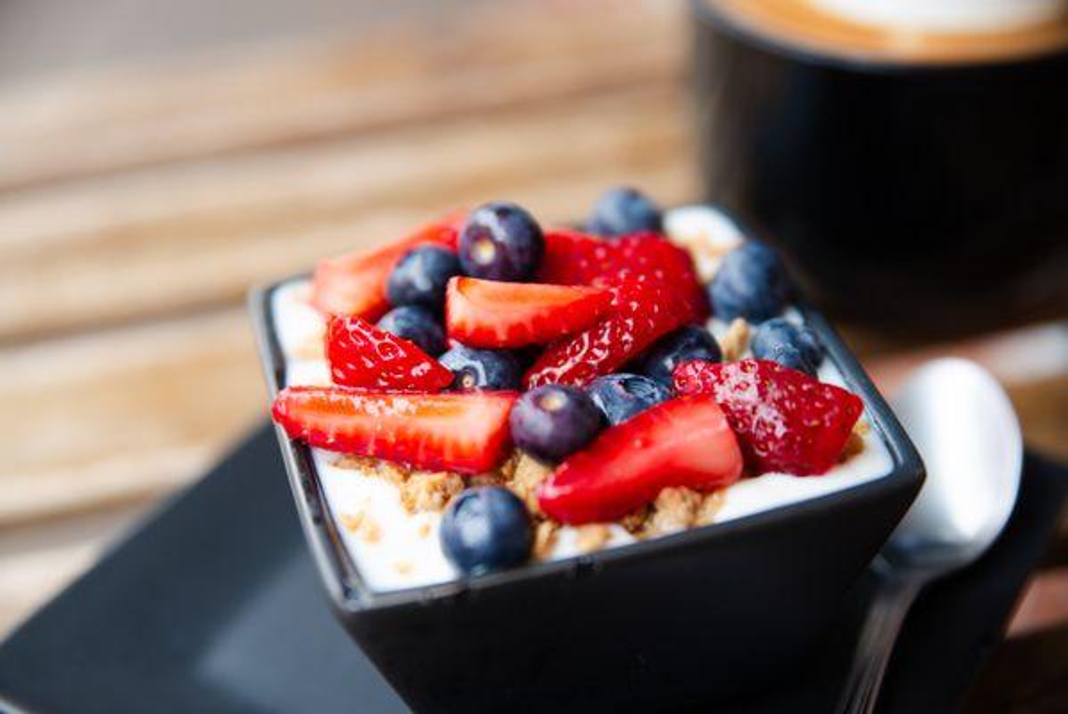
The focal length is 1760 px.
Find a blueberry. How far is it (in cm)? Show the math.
Pixel: (555, 422)
Endpoints: (512, 427), (599, 415)
Apparent size = √((599 − 512)² + (427 − 415)²) = 88 px
Real size ≈ 1.4 cm
Distance = focal length × real size / apparent size = 1760 × 1.4 / 88 = 28.0 cm
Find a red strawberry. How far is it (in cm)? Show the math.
Pixel: (402, 425)
Endpoints: (271, 413), (509, 436)
Apparent size = √((509 − 271)² + (436 − 413)²) = 239 px
Real size ≈ 3.9 cm
Distance = focal length × real size / apparent size = 1760 × 3.9 / 239 = 28.7 cm
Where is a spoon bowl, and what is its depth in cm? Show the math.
Pixel: (956, 464)
Endpoints: (945, 570), (967, 361)
Apparent size = √((967 − 945)² + (570 − 361)²) = 210 px
Real size ≈ 4.1 cm
Distance = focal length × real size / apparent size = 1760 × 4.1 / 210 = 34.4 cm
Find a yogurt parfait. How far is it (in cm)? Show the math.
Pixel: (560, 386)
Endpoints: (277, 402), (838, 375)
Apparent size = √((838 − 277)² + (402 − 375)²) = 562 px
Real size ≈ 9.2 cm
Distance = focal length × real size / apparent size = 1760 × 9.2 / 562 = 28.8 cm
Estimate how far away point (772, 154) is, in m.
0.398
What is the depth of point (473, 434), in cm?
28.0
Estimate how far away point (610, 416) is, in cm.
28.4
